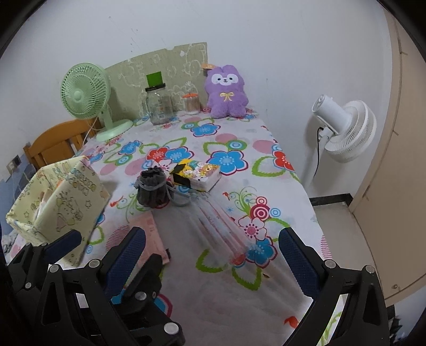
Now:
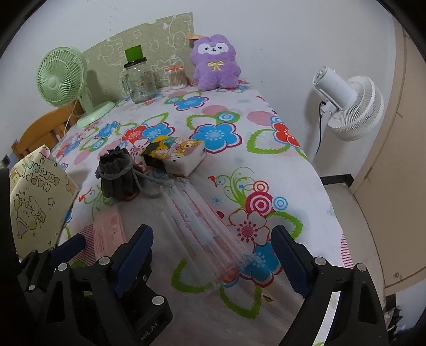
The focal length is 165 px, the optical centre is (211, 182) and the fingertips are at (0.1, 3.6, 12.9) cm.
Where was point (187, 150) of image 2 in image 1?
[208, 172]
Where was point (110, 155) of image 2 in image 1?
[150, 172]
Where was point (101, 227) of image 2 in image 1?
[139, 226]
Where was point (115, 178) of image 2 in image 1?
[153, 190]
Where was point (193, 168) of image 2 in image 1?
[212, 186]
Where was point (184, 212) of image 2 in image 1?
[208, 216]
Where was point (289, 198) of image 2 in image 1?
[282, 209]
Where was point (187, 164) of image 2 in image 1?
[208, 183]
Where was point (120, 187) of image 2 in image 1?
[154, 197]
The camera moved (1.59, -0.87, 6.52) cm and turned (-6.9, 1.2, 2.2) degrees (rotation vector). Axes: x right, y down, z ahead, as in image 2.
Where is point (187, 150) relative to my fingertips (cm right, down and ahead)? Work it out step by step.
Same point in image 1: (208, 172)
Lens distortion: small
Corrected for the turn = (208, 172) rotated by (6.9, -1.2, -2.2) degrees = (204, 152)
Parallax in x = 204 - 187 = 17 px
Pixels from centre = 204 - 211 = -7 px
Depth = (focal length * move right - pixels from centre * move ahead) / parallax = (165 * 1.59 - (-7) * 6.52) / 17 = (262.35 - (-45.64)) / 17 = 307.99 / 17 = 18.1 cm
Right of the camera = (x - centre x) * depth / focal length = (187 - 211) * 18.1 / 165 = -2.6 cm
Down from the camera = (y - centre y) * depth / focal length = (150 - 182) * 18.1 / 165 = -3.5 cm
Offset = (right, down, depth) - fingertips = (-2.6, -3.5, 18.1) - (0.1, 3.6, 12.9) = (-2.7, -7.1, 5.2) cm
Would the fingertips close on that exact spot? no
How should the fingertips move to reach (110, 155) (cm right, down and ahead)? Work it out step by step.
Same point in image 1: (150, 172)
Lens distortion: too large to triangulate
Estimated depth ≈ 14.8 cm
Right of the camera ≈ -10.7 cm
Down from the camera ≈ -2.9 cm
Offset = (right, down, depth) - fingertips = (-10.7, -2.9, 14.8) - (0.1, 3.6, 12.9) = (-10.8, -6.5, 1.9) cm
Would the fingertips close on that exact spot? no
